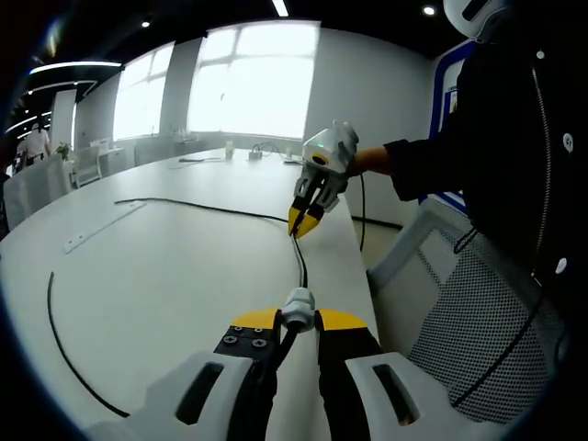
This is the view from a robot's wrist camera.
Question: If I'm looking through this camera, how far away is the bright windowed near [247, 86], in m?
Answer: 2.052 m, roughly.

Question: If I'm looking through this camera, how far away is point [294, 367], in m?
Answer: 0.159 m, roughly.

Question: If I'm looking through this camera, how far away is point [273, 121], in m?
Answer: 2.217 m, roughly.

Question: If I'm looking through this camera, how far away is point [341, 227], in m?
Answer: 0.483 m, roughly.

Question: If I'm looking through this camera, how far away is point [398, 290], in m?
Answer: 0.255 m, roughly.

